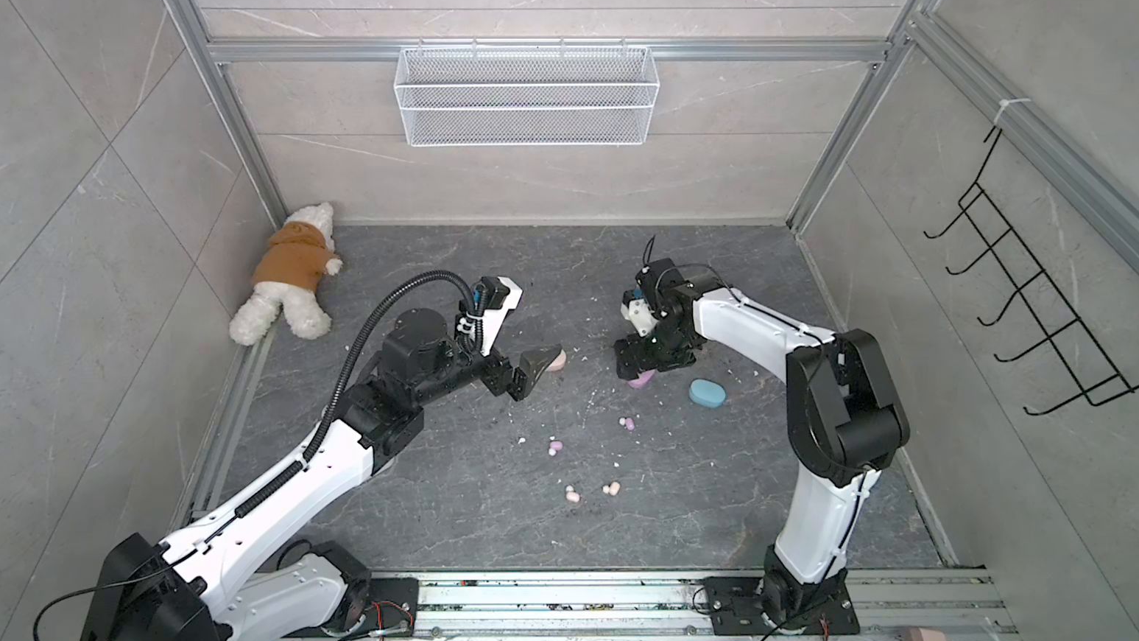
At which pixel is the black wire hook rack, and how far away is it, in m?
(976, 203), 0.785 m
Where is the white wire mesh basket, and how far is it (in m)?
(622, 81), 0.941 m
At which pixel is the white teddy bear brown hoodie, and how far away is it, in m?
(295, 258), 1.070 m
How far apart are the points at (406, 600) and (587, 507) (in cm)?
29.5
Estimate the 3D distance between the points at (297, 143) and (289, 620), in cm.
85.6
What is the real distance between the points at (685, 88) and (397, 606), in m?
0.979
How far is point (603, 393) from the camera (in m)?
0.968
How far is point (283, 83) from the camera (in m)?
1.006
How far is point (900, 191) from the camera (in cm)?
96.4
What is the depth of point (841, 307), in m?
1.137
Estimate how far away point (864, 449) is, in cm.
51.3
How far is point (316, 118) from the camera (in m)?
1.062
